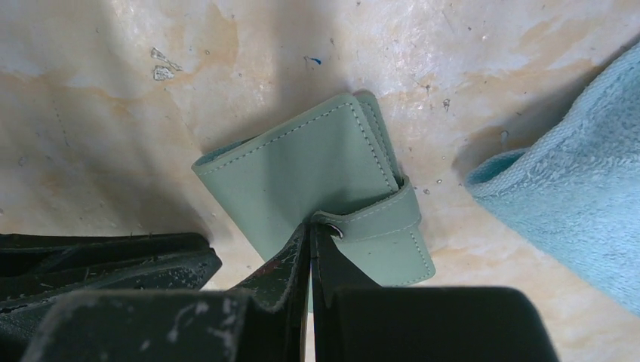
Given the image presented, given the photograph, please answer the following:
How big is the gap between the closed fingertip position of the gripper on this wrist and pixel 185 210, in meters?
0.07

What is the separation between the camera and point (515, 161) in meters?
0.12

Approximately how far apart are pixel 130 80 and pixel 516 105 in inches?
5.98

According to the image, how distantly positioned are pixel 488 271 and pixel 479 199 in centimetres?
7.2

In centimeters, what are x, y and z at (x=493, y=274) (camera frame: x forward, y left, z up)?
(18.5, -9.9, -5.2)

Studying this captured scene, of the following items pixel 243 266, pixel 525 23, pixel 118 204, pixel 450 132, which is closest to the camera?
pixel 525 23

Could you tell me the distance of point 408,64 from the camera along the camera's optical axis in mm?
120

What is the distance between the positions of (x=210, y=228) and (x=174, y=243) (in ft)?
0.06

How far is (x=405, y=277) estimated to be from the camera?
6.40 inches

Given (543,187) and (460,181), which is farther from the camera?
(460,181)

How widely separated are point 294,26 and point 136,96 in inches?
2.75

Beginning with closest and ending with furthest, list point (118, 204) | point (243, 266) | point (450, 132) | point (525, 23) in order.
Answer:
point (525, 23) < point (450, 132) < point (118, 204) < point (243, 266)

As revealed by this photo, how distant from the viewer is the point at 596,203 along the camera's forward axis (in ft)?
0.42

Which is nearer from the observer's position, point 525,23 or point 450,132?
point 525,23

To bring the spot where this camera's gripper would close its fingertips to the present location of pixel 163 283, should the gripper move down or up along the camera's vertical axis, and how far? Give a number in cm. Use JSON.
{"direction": "down", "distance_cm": 2.3}

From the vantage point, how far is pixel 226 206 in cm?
14.2

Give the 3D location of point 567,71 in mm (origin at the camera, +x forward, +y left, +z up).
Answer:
(120, -92, 42)

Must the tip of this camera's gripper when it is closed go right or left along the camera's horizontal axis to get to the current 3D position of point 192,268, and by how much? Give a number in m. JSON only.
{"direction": "left", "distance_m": 0.055}

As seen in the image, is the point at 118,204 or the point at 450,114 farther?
the point at 118,204

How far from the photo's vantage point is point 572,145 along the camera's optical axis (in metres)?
0.12

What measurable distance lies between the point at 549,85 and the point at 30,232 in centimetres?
25.8

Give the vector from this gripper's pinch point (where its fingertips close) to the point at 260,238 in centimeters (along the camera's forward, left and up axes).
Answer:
(0.5, 2.4, -0.6)

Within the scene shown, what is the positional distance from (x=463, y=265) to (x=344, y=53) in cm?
13.3

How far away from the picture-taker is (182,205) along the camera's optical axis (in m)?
0.16

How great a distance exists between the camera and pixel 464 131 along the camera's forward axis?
135mm

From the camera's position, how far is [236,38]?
0.12m

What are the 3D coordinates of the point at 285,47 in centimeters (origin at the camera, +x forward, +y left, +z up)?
(11.8, 1.3, 4.9)
